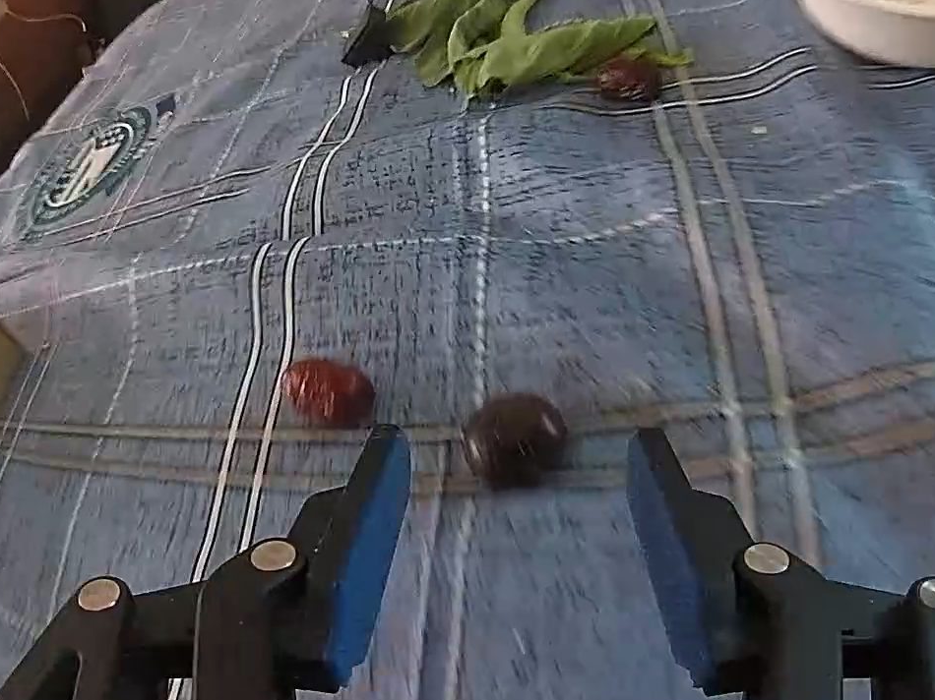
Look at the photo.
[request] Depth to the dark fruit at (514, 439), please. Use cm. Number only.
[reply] 14.7
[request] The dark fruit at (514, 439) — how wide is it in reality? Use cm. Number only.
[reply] 2.6
